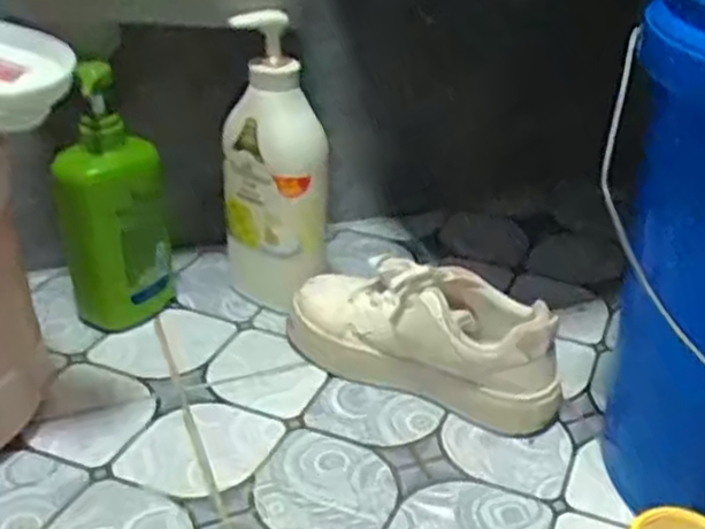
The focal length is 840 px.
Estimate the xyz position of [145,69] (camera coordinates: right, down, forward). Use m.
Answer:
(-0.190, -0.180, 0.788)

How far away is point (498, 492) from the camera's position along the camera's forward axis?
0.623 meters

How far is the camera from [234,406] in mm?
708

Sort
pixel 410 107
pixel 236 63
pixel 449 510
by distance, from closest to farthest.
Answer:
pixel 449 510, pixel 236 63, pixel 410 107

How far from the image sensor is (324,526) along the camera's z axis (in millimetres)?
595

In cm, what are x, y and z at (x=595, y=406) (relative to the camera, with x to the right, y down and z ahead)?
(21.1, 12.3, 71.4)

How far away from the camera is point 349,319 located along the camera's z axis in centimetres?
72.6

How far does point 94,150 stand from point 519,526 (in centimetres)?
48.7

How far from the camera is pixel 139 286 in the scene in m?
0.782

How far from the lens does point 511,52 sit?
3.395 ft

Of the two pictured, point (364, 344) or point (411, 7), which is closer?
point (364, 344)

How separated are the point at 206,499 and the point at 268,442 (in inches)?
3.20

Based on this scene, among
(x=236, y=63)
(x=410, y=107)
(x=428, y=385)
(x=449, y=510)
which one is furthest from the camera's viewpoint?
(x=410, y=107)

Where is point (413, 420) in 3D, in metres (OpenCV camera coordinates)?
(0.051, 0.130, 0.695)

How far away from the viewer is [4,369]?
1.965ft

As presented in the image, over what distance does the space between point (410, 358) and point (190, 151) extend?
0.327m

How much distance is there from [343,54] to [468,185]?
361mm

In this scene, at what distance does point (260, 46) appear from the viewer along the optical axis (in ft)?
2.568

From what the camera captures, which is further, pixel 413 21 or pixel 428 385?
pixel 413 21

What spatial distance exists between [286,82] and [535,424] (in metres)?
0.367

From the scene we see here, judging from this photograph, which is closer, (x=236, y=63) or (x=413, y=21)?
(x=236, y=63)

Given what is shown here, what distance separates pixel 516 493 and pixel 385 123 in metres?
0.515

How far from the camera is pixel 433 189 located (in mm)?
1123
